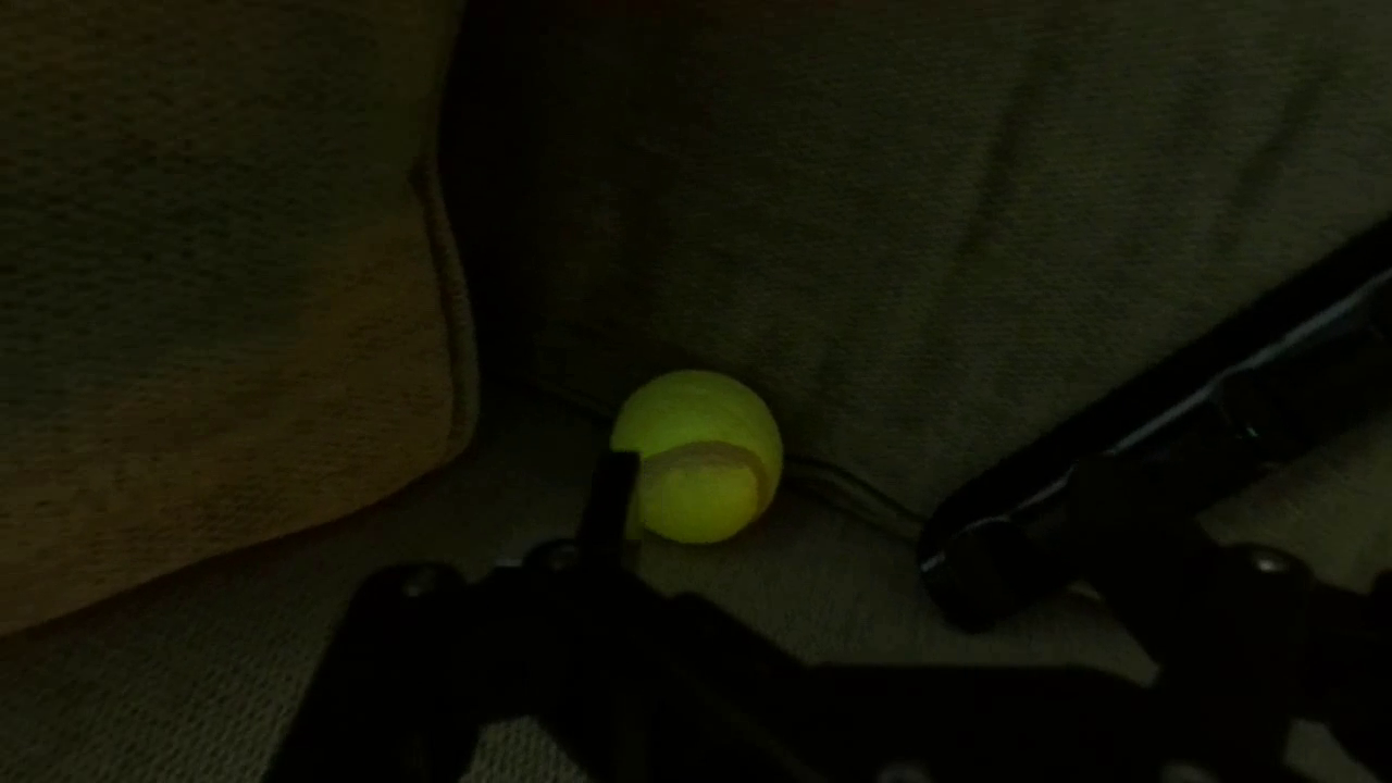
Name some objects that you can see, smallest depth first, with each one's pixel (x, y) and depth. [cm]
- beige cushion: [234, 313], 18.1 cm
- beige cushion: [197, 674], 20.5 cm
- yellow tennis ball: [710, 449], 26.8 cm
- beige cushion: [931, 236], 26.9 cm
- gray couch: [930, 236], 26.9 cm

